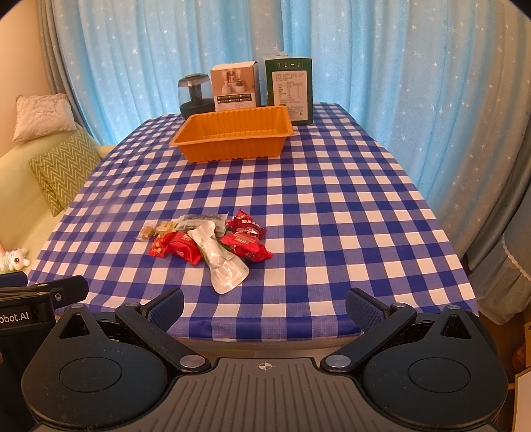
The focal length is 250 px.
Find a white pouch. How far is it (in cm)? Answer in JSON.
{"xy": [229, 270], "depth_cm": 32.0}
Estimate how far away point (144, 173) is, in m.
0.557
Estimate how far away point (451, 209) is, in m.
1.070
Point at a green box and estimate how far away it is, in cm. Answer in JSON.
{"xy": [288, 75], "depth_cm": 57.6}
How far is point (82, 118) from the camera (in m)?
1.198
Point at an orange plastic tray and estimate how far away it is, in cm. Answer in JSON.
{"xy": [257, 137], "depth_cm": 48.9}
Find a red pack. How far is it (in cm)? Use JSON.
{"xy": [181, 246], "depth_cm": 34.4}
